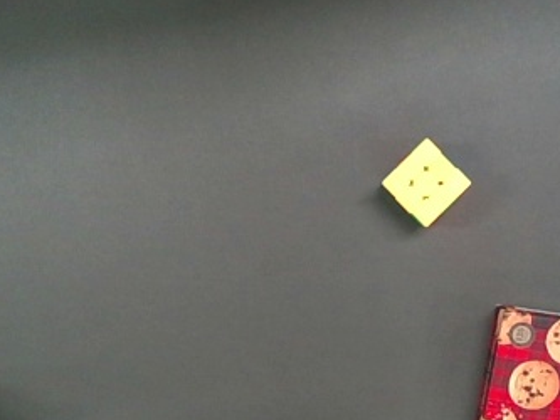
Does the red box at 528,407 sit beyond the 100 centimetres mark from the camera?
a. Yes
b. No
b
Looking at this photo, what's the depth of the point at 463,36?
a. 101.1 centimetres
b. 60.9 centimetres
b
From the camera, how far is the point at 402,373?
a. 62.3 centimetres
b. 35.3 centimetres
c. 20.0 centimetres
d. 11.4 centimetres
a
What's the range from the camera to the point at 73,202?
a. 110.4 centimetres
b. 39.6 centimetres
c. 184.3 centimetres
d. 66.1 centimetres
d
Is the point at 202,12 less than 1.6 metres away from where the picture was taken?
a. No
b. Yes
b
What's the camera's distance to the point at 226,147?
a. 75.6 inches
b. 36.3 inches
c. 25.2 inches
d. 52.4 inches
c
